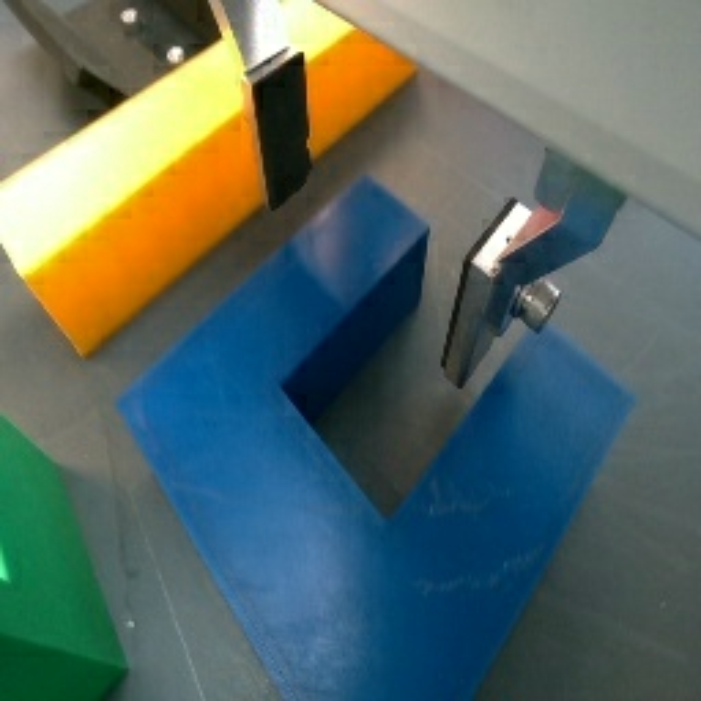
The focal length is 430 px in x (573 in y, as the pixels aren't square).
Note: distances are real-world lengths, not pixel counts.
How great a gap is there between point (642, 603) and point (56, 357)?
20.3cm

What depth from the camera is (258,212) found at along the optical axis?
0.625 ft

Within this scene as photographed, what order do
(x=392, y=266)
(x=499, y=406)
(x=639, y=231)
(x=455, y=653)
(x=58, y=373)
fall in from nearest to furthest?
1. (x=455, y=653)
2. (x=499, y=406)
3. (x=392, y=266)
4. (x=58, y=373)
5. (x=639, y=231)

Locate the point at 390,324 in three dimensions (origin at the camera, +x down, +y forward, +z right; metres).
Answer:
(-0.007, 0.154, 0.017)

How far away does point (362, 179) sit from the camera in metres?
0.152

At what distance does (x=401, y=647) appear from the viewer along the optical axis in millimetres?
89

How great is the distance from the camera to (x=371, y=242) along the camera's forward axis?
0.455ft

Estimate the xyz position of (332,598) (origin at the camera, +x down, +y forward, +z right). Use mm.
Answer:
(41, 93, -2)

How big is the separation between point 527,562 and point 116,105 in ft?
0.710

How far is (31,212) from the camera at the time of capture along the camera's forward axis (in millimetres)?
141

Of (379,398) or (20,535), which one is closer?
(20,535)

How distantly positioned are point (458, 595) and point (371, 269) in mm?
74

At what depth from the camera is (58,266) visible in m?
0.137

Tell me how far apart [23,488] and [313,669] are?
8.3 cm

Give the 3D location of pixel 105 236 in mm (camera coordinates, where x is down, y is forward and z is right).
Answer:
(-29, 145, -81)

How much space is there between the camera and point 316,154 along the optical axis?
0.669ft

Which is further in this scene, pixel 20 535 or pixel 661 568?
pixel 661 568

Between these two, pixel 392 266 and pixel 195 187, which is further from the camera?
pixel 195 187

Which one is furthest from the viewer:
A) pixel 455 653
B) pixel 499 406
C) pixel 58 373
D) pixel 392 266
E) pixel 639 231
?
pixel 639 231

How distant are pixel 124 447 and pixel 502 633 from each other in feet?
0.401

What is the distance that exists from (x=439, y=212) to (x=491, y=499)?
11.1 centimetres

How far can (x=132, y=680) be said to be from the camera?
0.114 metres

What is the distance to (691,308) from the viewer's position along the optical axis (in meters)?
0.160
